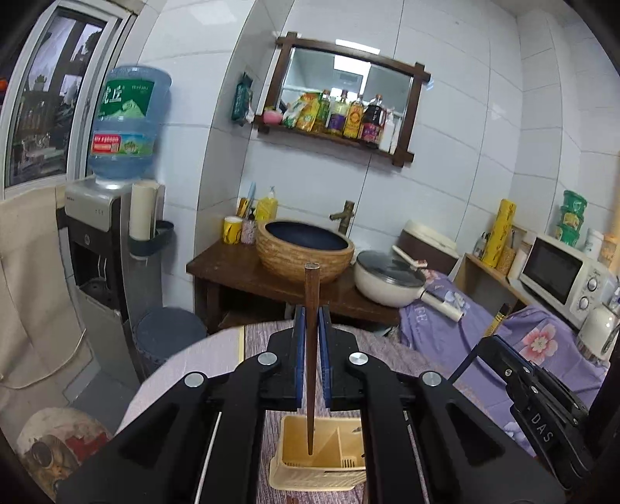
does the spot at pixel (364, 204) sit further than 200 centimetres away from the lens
No
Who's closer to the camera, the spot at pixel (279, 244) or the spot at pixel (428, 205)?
It looks like the spot at pixel (279, 244) is nearer.
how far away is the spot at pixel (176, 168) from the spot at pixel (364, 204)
Straight line: 86.4 centimetres.
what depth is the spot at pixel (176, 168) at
Approximately 74.0 centimetres.
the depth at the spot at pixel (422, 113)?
It's 96.2 centimetres away.
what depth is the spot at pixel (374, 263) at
87.8 centimetres.
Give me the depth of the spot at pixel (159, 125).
Depth: 64.8 centimetres.
